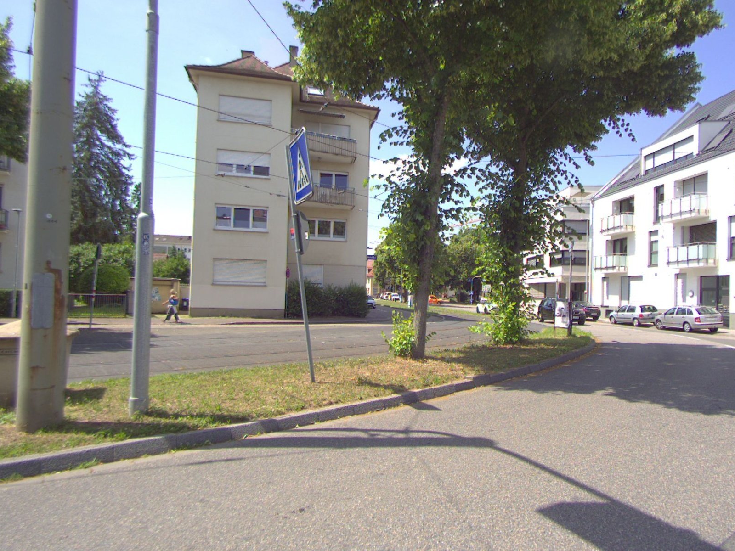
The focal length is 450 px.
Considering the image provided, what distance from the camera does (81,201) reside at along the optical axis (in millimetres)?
42005

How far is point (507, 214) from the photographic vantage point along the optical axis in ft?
40.4

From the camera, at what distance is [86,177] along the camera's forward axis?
39.7m

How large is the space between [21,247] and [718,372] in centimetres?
1077

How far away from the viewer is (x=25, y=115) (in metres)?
4.18

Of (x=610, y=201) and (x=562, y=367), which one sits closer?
(x=562, y=367)

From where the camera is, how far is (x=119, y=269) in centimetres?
3006

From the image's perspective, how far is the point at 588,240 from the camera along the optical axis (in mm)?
40379

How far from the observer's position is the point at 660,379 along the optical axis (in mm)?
7583

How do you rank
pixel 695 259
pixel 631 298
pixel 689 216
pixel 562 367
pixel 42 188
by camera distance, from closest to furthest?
1. pixel 42 188
2. pixel 562 367
3. pixel 695 259
4. pixel 689 216
5. pixel 631 298

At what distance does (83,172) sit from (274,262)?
24.4 meters

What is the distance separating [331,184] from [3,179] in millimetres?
17394

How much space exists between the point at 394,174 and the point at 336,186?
2023 centimetres

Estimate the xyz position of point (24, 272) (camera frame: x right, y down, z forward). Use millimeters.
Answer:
(-3022, -30, 4103)

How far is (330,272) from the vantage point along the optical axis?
2992 cm

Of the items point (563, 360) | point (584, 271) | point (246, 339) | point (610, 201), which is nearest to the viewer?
point (563, 360)

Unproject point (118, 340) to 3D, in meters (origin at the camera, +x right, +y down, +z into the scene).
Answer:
(-7.02, 1.74, 13.00)

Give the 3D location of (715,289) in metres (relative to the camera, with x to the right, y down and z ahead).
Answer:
(22.69, 0.90, 28.68)

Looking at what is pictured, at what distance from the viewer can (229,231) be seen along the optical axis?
26118 millimetres

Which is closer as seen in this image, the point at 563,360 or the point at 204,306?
the point at 563,360

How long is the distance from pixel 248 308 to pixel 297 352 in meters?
15.8

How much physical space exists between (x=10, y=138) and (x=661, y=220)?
1416 inches

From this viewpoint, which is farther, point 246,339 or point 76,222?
point 76,222
